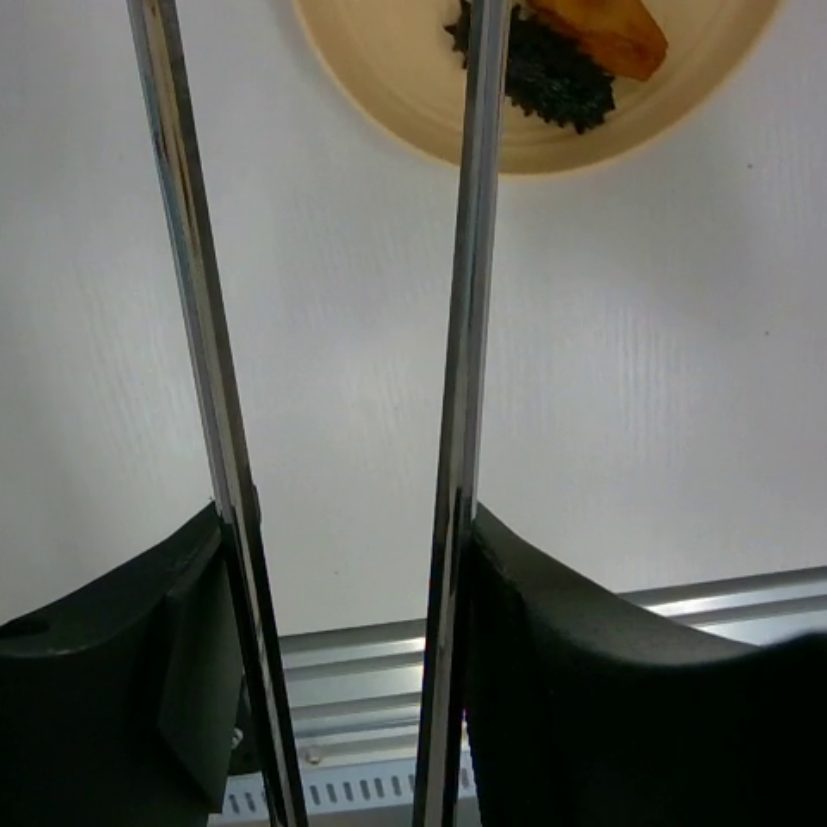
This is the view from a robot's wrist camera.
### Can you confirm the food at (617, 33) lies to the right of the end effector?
Yes.

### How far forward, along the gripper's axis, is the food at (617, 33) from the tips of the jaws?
~7.9 in.

